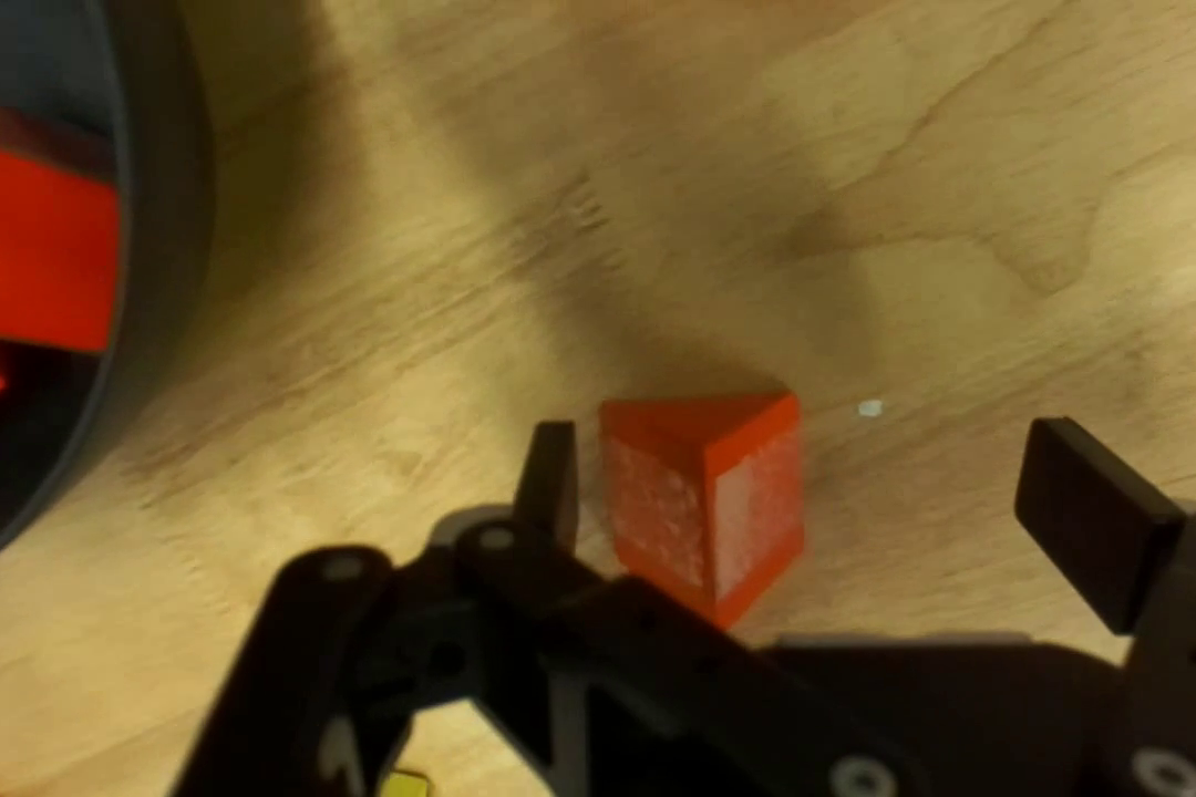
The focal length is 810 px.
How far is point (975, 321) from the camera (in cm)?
19.1
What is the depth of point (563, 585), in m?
0.102
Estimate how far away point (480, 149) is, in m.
0.185
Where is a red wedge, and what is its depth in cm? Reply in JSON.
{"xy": [705, 498], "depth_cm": 16.6}
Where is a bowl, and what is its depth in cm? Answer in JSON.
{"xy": [164, 223], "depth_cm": 14.3}
